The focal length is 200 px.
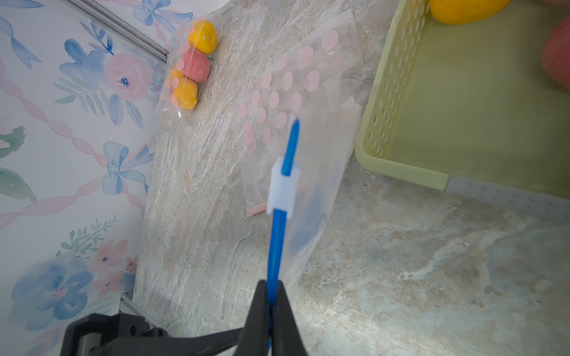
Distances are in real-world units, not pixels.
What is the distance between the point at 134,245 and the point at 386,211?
69.8cm

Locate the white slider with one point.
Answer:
(283, 188)

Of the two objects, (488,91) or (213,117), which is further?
(213,117)

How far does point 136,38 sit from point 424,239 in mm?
867

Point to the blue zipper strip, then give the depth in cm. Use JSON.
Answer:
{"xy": [276, 240], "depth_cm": 8.5}

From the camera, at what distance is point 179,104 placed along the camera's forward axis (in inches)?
18.45

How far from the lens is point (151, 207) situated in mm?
564

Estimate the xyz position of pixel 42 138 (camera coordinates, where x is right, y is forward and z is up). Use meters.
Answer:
(-0.548, 0.474, 0.089)

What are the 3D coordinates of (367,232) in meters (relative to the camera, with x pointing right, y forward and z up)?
(0.112, 0.235, -0.060)

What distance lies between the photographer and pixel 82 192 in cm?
52.7

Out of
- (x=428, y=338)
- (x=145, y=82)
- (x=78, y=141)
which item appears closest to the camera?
(x=428, y=338)

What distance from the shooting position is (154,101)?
685 millimetres

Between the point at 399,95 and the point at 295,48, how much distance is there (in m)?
0.20

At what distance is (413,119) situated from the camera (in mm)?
223

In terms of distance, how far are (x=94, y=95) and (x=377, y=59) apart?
706mm

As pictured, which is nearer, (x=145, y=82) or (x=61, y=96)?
(x=61, y=96)

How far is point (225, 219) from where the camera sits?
378 mm

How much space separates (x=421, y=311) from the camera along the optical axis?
0.20 metres

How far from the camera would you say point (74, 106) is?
0.53 metres
